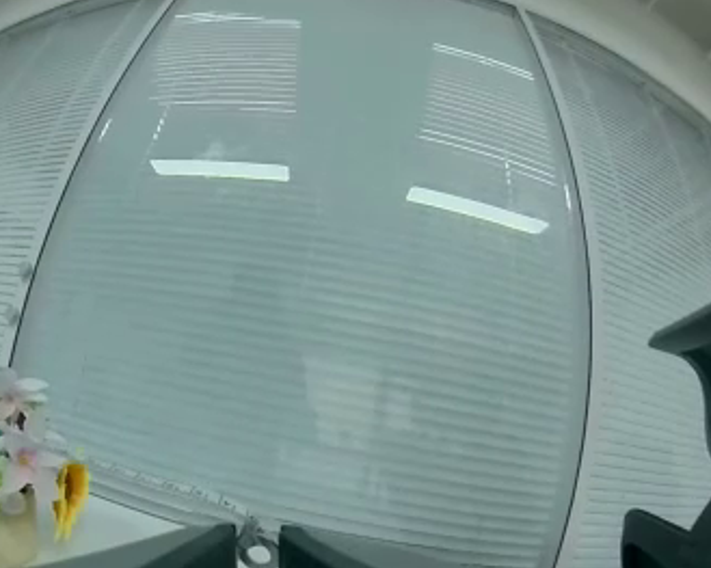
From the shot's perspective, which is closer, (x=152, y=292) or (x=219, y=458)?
(x=219, y=458)

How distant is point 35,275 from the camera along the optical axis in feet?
1.51

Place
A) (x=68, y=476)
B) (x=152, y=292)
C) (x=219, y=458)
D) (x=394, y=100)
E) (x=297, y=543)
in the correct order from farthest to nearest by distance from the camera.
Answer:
(x=394, y=100) > (x=152, y=292) > (x=219, y=458) > (x=68, y=476) > (x=297, y=543)

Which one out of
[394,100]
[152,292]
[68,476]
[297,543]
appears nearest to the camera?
[297,543]

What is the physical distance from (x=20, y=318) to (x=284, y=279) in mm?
529

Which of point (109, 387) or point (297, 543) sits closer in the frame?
point (297, 543)

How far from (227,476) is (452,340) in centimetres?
42.0

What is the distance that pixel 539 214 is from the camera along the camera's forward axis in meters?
0.67

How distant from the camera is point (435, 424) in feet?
1.59

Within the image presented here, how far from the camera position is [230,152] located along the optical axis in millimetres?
619

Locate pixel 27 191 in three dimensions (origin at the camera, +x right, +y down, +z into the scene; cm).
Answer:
(-72.7, -27.8, 53.2)

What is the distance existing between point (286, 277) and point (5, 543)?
0.51 metres

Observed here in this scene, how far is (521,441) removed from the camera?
49.9cm

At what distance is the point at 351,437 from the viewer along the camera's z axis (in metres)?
0.46

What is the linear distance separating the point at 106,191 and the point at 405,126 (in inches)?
24.51

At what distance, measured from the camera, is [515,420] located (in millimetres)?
510

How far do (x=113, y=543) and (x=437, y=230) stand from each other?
693mm

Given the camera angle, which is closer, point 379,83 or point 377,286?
point 377,286

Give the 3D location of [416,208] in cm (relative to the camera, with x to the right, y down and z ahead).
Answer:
(11.0, -13.7, 62.2)

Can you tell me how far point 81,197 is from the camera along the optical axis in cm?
54.1

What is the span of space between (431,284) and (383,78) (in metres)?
0.51

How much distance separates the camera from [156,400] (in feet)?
1.40

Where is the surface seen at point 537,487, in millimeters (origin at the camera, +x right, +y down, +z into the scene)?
(330, 316, 476)
